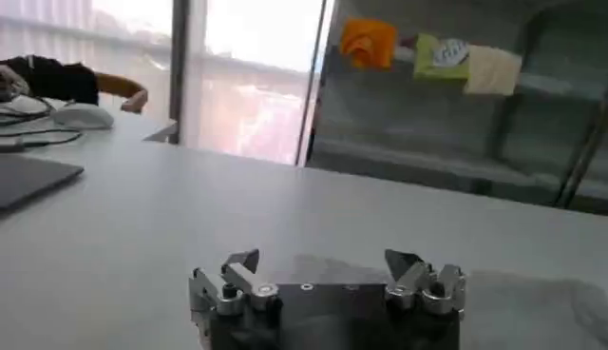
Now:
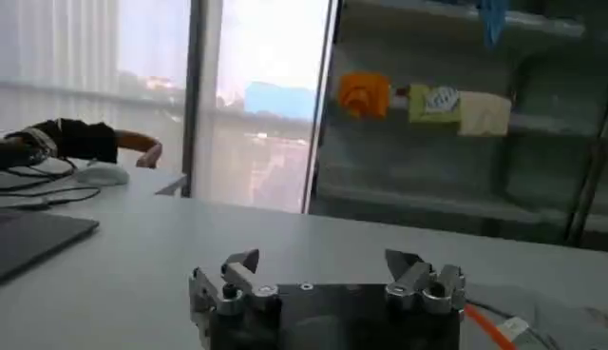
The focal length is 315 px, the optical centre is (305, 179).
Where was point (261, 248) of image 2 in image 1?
[264, 202]
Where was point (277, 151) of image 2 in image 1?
[269, 104]
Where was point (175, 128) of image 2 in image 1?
[161, 74]
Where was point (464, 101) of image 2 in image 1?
[473, 56]
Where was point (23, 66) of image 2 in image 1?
out of view
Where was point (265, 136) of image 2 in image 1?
[257, 87]
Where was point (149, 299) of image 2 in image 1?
[145, 253]
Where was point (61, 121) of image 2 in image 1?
[32, 58]
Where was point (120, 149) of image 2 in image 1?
[101, 93]
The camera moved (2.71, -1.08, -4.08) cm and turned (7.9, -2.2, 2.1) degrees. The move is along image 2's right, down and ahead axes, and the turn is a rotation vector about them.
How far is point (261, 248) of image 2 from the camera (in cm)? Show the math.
Same point in image 1: (264, 202)
Lens distortion: small
Without the rotation = (264, 202) rotated by (-7.9, 2.2, -2.1) degrees = (277, 247)
Parallax in x = 277 - 261 = 16 px
Pixels from centre = 277 - 305 = -28 px
Depth = (focal length * move right - pixels from centre * move ahead) / parallax = (315 * 2.71 - (-28) * (-4.08)) / 16 = (853.65 - 114.24) / 16 = 739.41 / 16 = 46.2 cm
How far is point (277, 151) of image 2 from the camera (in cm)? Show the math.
Same point in image 1: (269, 104)
Lens distortion: small
Without the rotation = (269, 104) rotated by (-7.9, 2.2, -2.1) degrees = (280, 150)
Parallax in x = 280 - 277 = 3 px, too small to triangulate
Depth: about 177.2 cm
